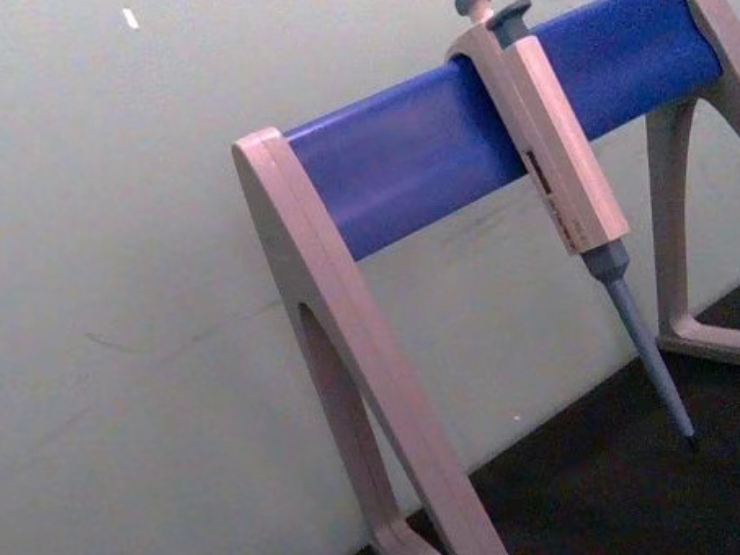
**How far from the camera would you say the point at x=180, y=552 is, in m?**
approx. 0.391 m

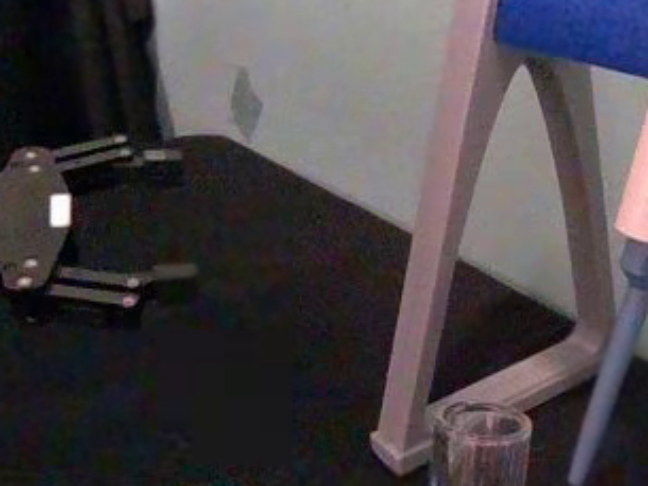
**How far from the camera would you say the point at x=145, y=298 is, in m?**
approx. 0.368 m

